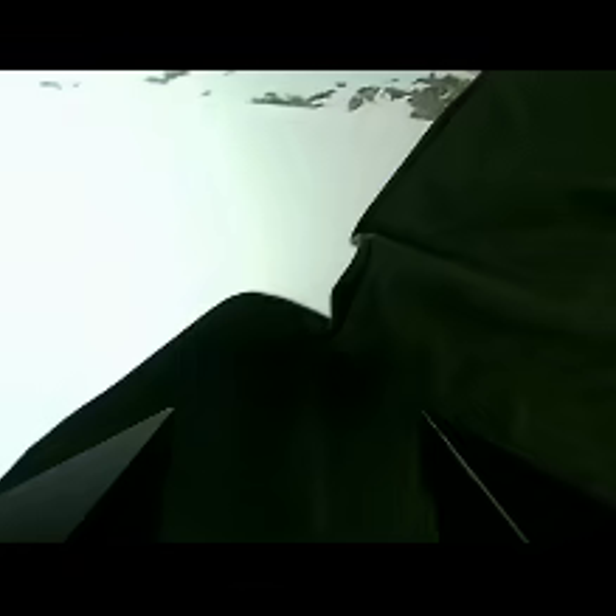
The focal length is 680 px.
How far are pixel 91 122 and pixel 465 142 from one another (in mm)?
165

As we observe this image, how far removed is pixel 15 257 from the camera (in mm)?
239

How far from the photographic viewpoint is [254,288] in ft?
0.917

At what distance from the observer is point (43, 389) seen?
249 millimetres

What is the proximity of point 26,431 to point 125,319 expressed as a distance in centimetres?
5.5

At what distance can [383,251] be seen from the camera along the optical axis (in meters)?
0.300

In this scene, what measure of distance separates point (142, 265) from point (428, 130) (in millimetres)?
140

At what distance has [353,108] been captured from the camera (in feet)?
0.934

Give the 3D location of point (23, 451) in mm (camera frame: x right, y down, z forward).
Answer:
(-106, 54, 250)

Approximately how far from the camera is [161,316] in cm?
26.4

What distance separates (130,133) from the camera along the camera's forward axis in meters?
0.249

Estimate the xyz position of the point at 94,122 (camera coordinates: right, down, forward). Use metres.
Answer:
(-0.077, -0.067, 0.243)

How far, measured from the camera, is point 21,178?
0.235 meters

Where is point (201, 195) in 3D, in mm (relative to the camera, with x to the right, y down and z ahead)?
(-42, -44, 264)

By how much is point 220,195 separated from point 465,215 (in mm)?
116

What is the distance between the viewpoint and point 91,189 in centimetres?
24.6

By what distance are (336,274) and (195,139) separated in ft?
0.271
